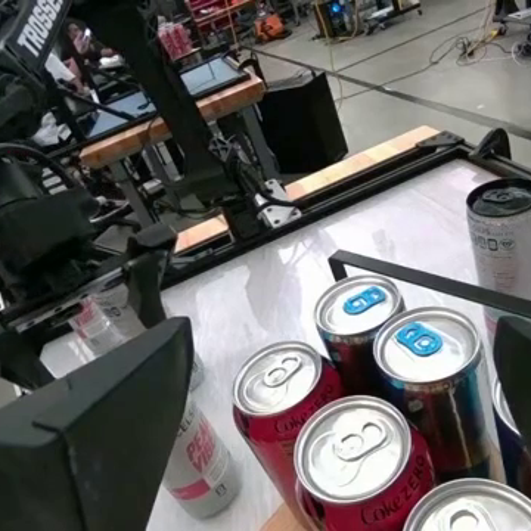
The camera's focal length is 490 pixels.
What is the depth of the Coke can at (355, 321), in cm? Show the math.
Real size ≈ 6.2 cm
Endpoints: (341, 377), (367, 275)
Size in the image = √((367 - 341)² + (377 - 275)²) = 105 px
Depth = focal length × real size / size in the image = 490 × 6.2 / 105 = 28.9 cm
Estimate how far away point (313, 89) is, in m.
2.595
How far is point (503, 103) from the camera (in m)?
3.024
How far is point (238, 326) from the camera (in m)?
0.609
